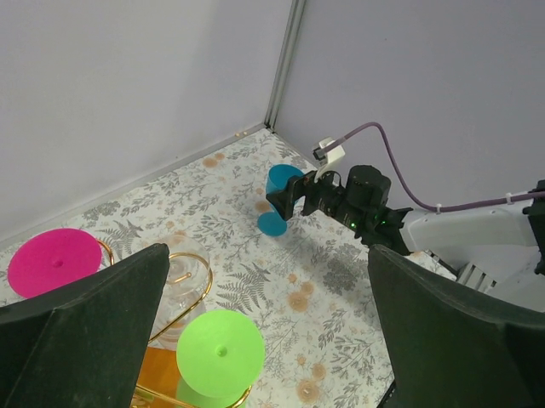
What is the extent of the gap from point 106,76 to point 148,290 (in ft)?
2.024

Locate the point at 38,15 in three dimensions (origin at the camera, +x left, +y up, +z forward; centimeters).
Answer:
(34.4, 28.1, 47.8)

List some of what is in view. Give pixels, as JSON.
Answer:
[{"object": "blue glass", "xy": [280, 181]}, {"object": "pink glass", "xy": [54, 262]}]

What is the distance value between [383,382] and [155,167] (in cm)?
72.6

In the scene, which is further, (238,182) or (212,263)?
(238,182)

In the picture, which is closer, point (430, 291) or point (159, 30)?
point (430, 291)

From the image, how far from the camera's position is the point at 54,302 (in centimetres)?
8.2

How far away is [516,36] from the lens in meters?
0.601

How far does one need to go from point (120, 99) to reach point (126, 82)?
3.9 cm

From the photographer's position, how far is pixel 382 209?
0.582 metres

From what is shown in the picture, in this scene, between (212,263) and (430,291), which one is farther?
(212,263)

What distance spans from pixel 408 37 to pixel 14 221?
91.7 centimetres

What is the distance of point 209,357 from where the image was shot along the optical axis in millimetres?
281

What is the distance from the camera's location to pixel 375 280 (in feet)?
0.457

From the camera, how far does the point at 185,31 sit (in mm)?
676

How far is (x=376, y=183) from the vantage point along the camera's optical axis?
21.18 inches

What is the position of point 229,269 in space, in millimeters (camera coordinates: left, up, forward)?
(99, -135, 726)

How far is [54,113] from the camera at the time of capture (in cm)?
58.4
